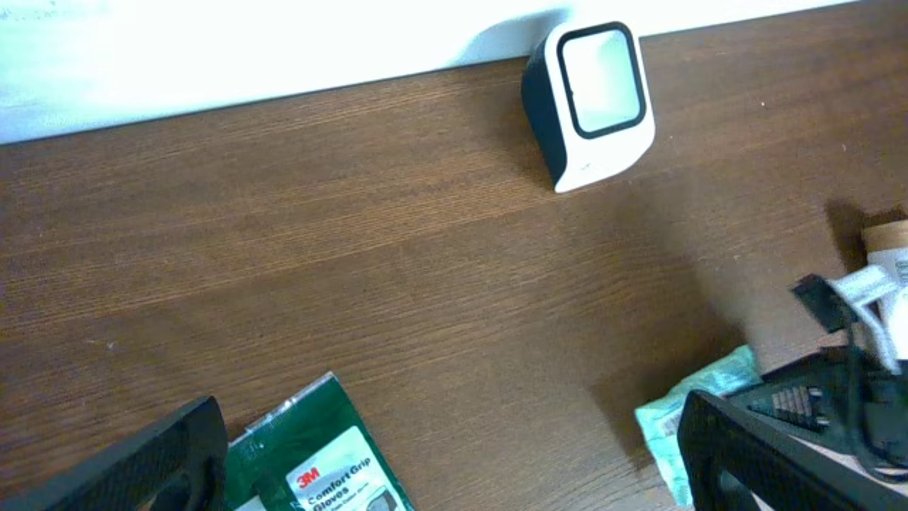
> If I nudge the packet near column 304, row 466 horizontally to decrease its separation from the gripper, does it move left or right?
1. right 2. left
1.
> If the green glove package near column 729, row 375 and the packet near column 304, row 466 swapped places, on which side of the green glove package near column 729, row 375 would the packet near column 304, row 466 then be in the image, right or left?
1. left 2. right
2.
